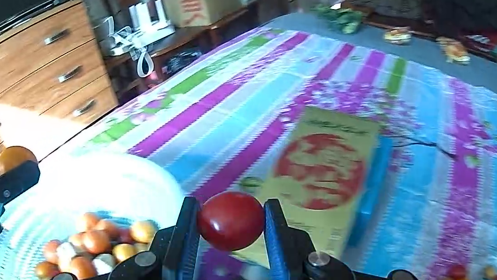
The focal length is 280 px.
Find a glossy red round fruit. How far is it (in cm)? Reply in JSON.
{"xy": [230, 221], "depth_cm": 10.4}
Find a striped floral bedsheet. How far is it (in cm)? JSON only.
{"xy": [425, 219], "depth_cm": 36.5}
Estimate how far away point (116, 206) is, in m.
0.418
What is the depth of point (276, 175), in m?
0.349
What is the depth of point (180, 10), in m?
1.562
